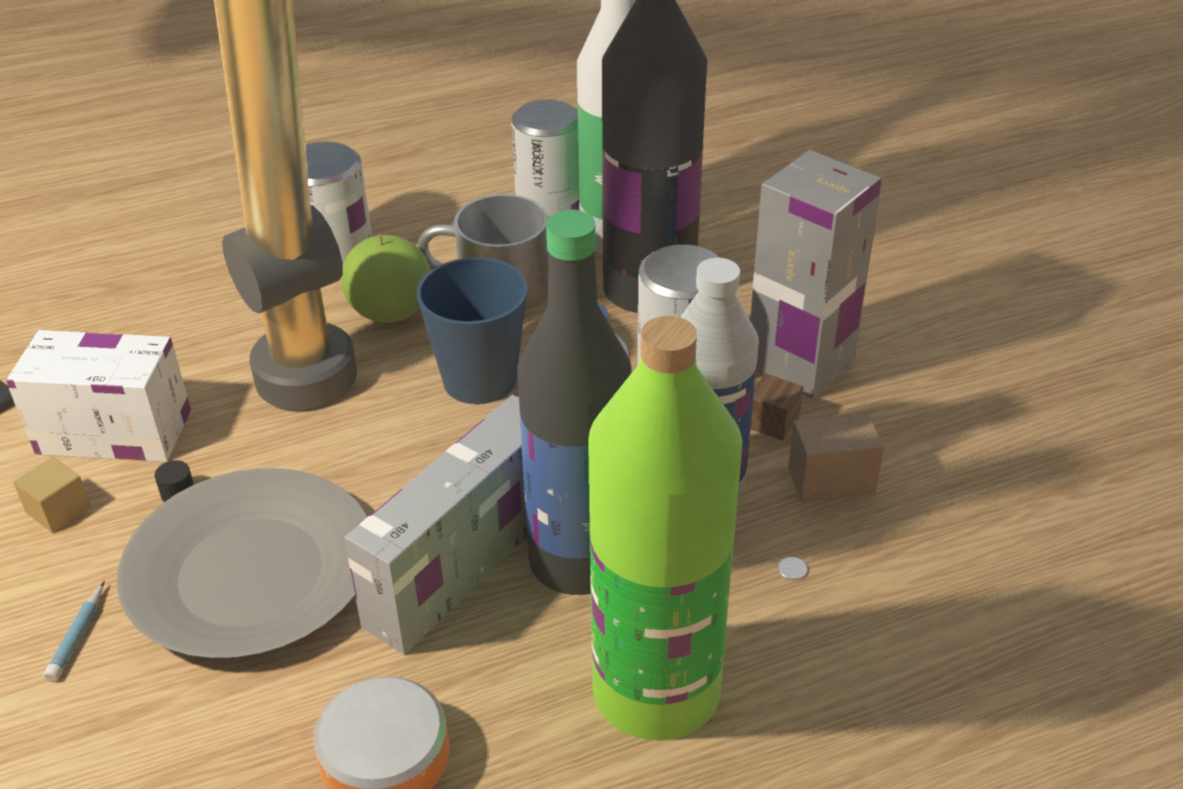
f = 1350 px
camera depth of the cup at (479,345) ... 109.3 centimeters.
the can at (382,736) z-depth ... 85.7 centimeters.
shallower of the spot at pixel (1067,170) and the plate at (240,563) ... The plate at (240,563).
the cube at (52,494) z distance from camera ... 102.4 centimeters.
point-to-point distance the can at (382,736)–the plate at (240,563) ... 22.1 centimeters.
